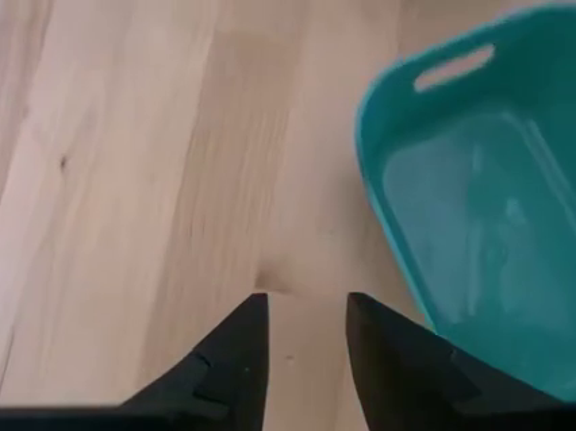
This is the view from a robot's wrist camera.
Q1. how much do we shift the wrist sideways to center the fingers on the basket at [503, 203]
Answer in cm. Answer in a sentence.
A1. Seen from the wrist camera, the basket at [503, 203] is offset from the fingertips by 9.3 centimeters right.

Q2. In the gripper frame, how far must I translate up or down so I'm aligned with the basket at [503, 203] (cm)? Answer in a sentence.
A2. To line the gripper up with the basket at [503, 203] in its own frame, it must move 0.4 centimeters up.

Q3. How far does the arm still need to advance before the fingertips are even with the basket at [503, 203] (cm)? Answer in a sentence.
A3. Along the gripper's pointing direction, the basket at [503, 203] lies ahead of the fingertips by 9.5 centimeters.

